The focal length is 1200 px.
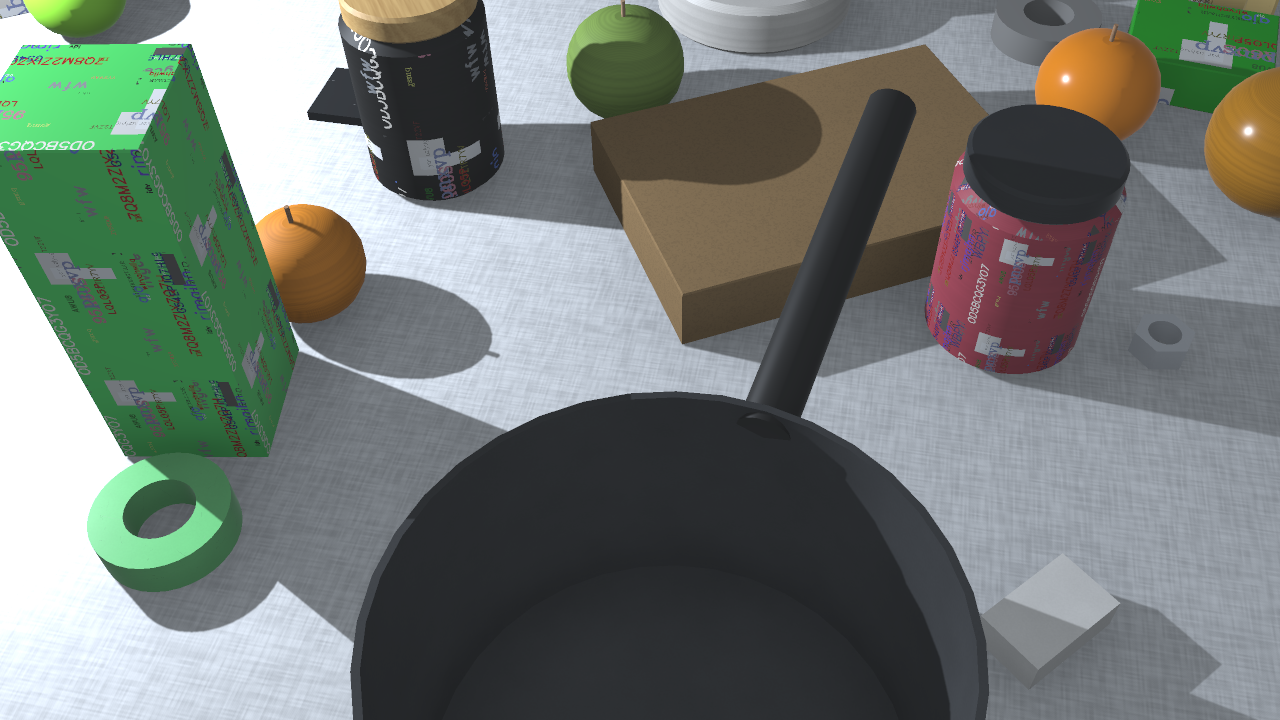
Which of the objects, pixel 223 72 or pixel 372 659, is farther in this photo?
pixel 223 72

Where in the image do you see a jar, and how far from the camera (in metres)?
[1025, 237], 0.529 metres

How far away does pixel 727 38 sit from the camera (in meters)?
0.781

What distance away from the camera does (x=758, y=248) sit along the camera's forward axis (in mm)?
613

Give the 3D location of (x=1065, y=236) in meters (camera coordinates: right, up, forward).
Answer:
(0.186, 0.054, 0.527)

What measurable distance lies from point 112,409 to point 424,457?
0.143 meters

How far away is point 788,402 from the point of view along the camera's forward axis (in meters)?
0.445

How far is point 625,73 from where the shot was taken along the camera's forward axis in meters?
0.698

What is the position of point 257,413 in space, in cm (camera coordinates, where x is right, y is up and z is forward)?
(-17.9, -2.5, 56.2)

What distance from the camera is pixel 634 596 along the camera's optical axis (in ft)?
1.698

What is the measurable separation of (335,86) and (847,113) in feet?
1.067

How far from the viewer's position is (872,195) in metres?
0.493

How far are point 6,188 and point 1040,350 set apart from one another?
1.494 feet

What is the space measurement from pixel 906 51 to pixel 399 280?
332 millimetres

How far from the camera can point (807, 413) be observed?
58.8 centimetres

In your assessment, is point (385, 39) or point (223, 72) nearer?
point (385, 39)

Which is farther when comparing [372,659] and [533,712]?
[533,712]

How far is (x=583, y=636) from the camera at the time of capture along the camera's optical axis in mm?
505
